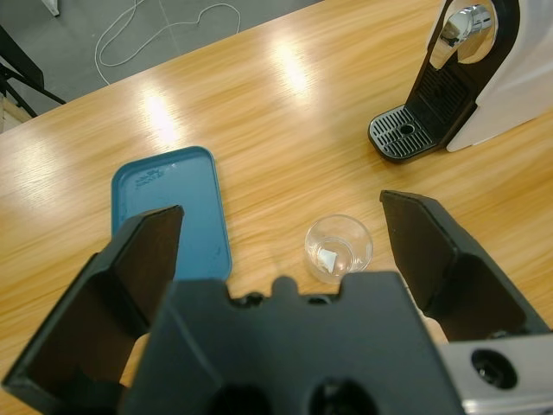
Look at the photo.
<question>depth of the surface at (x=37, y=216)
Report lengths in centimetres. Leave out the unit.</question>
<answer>42.2</answer>
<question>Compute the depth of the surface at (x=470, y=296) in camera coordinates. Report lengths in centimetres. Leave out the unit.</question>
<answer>7.3</answer>
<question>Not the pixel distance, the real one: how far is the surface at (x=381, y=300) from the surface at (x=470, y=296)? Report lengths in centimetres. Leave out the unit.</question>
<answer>4.0</answer>
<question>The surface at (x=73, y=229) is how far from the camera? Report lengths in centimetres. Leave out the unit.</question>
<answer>40.6</answer>
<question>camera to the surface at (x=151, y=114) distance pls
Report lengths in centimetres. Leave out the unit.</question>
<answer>46.9</answer>
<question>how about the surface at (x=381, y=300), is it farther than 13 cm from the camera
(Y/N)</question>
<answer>N</answer>
